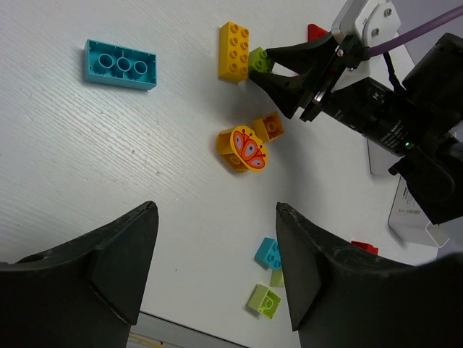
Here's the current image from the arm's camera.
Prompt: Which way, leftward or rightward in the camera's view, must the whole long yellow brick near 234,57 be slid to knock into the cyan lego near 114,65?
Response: leftward

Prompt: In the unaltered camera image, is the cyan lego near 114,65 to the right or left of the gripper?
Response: left

